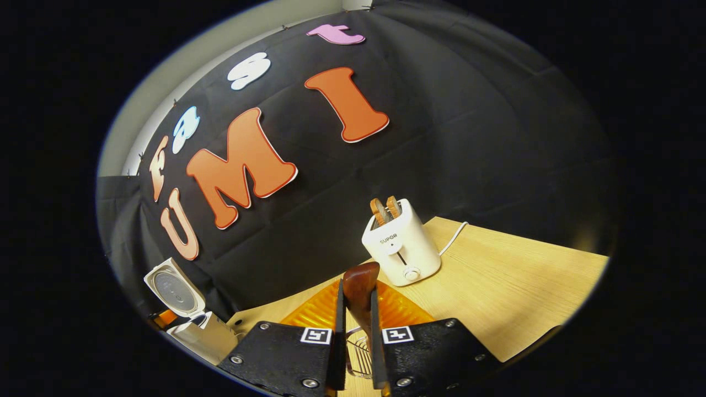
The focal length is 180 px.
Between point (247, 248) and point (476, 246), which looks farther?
point (247, 248)

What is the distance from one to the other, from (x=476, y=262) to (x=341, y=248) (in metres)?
0.39

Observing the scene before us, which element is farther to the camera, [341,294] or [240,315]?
[240,315]

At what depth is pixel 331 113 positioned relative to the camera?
1.441 ft

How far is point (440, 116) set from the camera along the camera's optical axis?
0.45 meters

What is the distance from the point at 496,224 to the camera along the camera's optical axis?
1.472ft

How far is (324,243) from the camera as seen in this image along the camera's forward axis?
20.62 inches

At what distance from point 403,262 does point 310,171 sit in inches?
13.77

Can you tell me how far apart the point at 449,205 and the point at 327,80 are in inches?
24.09

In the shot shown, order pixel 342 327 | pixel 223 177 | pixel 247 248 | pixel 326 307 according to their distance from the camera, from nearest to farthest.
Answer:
pixel 342 327 < pixel 326 307 < pixel 223 177 < pixel 247 248

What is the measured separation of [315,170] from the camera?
18.46 inches

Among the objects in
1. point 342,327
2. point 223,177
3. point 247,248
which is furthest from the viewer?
point 247,248

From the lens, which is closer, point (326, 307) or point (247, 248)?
point (326, 307)

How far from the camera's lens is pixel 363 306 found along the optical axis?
4.27 inches

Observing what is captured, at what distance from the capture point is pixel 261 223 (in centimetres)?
47.8

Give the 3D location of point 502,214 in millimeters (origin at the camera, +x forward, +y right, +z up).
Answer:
(421, 469, -45)

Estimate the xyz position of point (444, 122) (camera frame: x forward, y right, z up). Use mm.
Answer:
(449, 276, 281)

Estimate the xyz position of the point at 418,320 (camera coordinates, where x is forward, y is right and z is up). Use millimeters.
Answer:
(75, 36, -76)

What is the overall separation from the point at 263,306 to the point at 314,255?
1.298 ft

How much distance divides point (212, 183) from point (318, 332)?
1.934ft

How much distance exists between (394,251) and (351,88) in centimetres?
50.9

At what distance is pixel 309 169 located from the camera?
46.6 cm

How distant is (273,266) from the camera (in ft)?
1.69
